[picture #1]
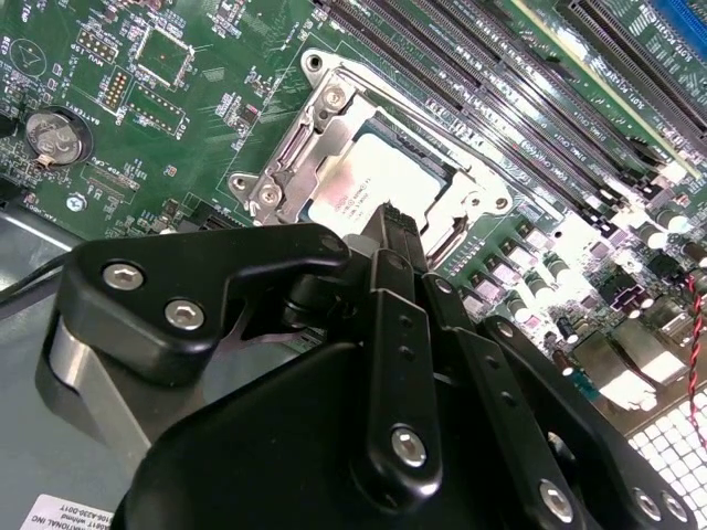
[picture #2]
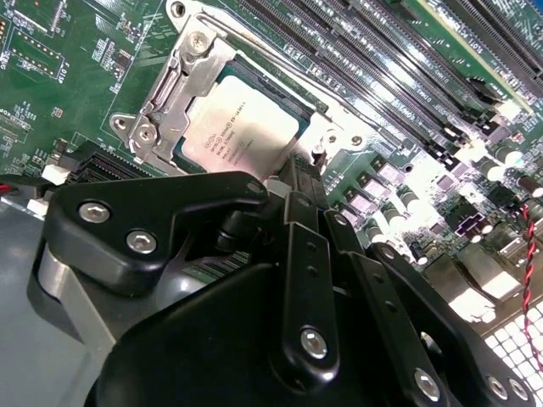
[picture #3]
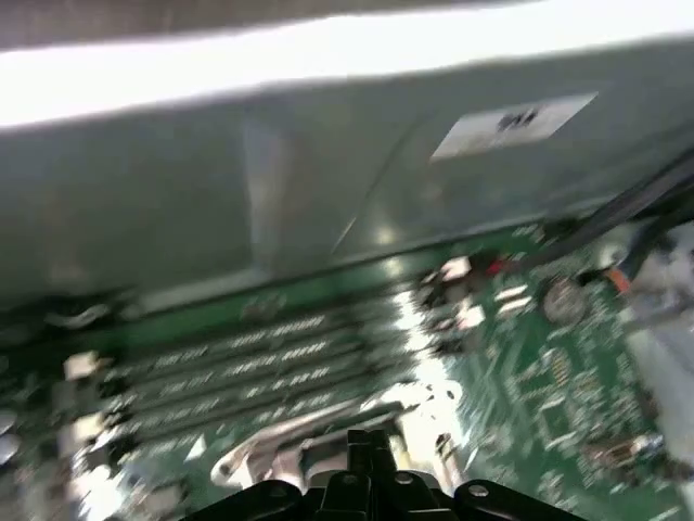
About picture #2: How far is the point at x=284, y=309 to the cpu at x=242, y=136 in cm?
Approximately 9.4 cm
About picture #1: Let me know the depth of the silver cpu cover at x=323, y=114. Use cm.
Approximately 16.2 cm
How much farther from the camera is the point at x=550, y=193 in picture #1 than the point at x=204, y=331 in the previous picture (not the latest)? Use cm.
11.7 cm
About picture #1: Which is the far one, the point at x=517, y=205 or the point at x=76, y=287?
The point at x=517, y=205
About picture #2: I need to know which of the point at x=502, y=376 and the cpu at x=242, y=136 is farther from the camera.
The cpu at x=242, y=136
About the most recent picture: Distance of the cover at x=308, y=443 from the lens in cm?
Approximately 16.2 cm
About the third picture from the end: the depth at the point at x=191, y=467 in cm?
Approximately 5.4 cm
